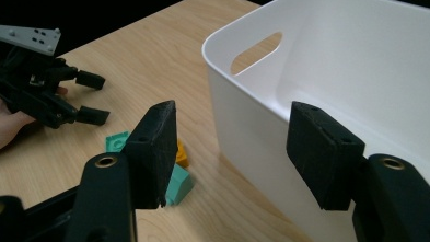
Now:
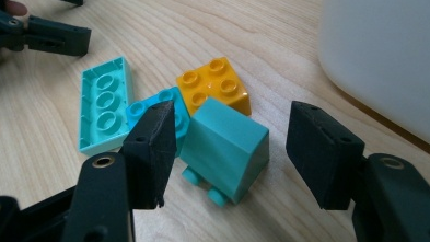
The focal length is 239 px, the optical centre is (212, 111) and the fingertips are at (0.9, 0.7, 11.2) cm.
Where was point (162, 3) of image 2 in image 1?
[150, 97]
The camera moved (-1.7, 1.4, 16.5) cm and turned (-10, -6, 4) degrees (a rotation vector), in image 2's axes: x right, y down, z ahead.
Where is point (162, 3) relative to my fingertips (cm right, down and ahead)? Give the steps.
Same point in image 1: (150, 97)
Lens distortion: small
Without the rotation = (150, 97) rotated by (10, 6, -4) degrees = (173, 59)
Parallax in y = 59 − 3 = 56 px
Pixels from centre = 59 − 111 = -52 px
Depth = (focal length × move down − pixels from centre × move ahead) ÷ parallax = (239 × 1.4 − (-52) × 16.5) ÷ 56 = (334.6 − (-858)) ÷ 56 = 1192.6 ÷ 56 = 21.3 cm
Right of the camera = (x − centre x) × depth ÷ focal length = (162 − 212) × 21.3 ÷ 239 = -4.5 cm
Down from the camera = (y − centre y) × depth ÷ focal length = (3 − 111) × 21.3 ÷ 239 = -9.6 cm
From the fingertips = (right, down, depth) − fingertips = (-4.5, -9.6, 21.3) − (0.9, 0.7, 11.2) = (-5.4, -10.3, 10.1) cm
Would the fingertips close on that exact spot? no
